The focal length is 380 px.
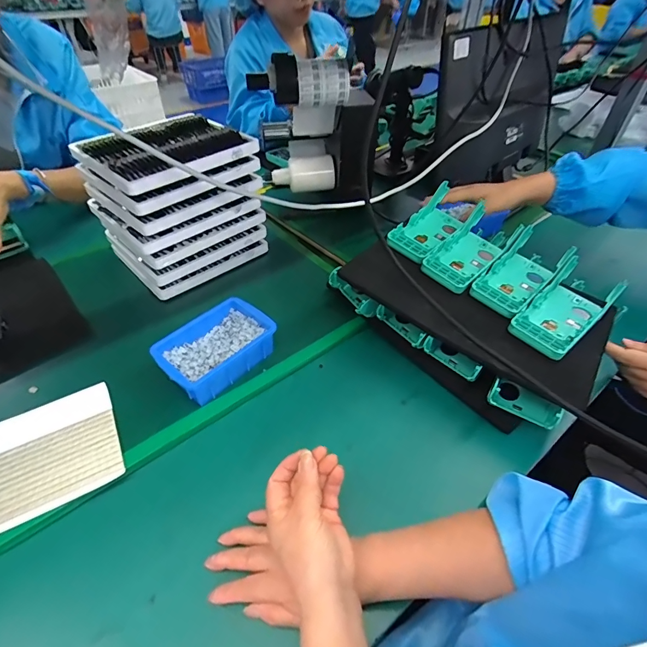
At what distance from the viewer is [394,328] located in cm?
57.5

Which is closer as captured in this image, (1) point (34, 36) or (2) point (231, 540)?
(2) point (231, 540)

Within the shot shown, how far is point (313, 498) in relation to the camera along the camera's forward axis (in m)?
0.336

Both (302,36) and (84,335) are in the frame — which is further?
(302,36)

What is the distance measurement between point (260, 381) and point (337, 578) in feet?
0.918

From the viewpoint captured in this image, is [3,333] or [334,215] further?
[334,215]

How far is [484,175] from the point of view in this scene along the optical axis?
2.671 feet

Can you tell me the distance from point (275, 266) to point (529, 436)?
50.4 cm

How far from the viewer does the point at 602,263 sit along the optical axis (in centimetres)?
85.1

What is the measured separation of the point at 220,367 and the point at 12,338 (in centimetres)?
33.1

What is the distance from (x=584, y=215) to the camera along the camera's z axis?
0.653 m

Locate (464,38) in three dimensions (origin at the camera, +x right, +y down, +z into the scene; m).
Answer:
(0.232, -0.468, 0.629)

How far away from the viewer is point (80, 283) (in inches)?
26.53

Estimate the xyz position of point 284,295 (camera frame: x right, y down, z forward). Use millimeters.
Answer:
(-70, -52, 692)

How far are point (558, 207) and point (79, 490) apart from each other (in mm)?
808

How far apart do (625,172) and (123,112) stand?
166.7cm

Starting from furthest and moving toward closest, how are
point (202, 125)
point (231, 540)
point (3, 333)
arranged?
point (202, 125) > point (3, 333) > point (231, 540)

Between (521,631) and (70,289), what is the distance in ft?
2.458

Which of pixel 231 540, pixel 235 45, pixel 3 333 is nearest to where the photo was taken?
pixel 231 540

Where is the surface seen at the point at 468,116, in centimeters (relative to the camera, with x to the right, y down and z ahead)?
(26.9, -38.5, 71.0)

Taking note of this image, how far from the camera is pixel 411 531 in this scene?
1.233 ft

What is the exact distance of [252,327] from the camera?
1.796 feet

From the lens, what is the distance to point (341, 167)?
0.768m
